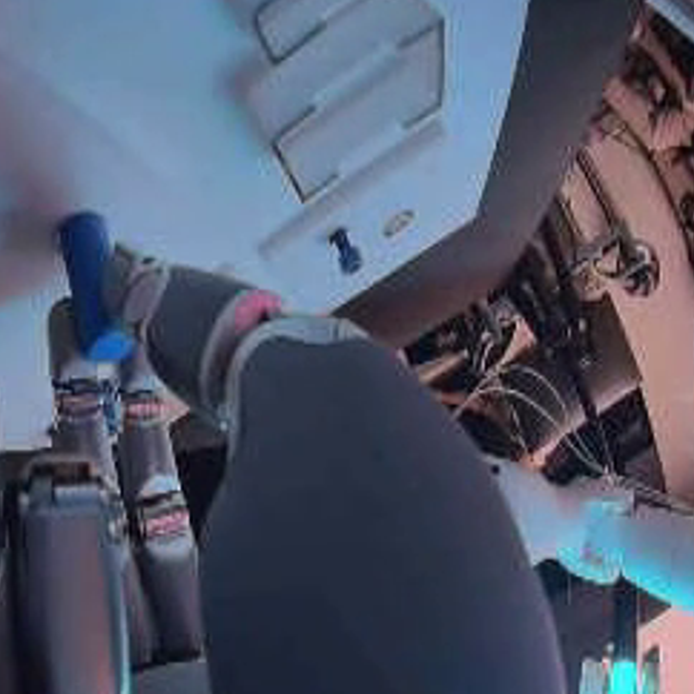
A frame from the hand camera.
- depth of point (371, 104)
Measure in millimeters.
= 140
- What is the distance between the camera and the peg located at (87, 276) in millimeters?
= 102
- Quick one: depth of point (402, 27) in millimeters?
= 117
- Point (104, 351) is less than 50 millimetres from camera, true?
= Nope
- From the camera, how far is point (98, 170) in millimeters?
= 107
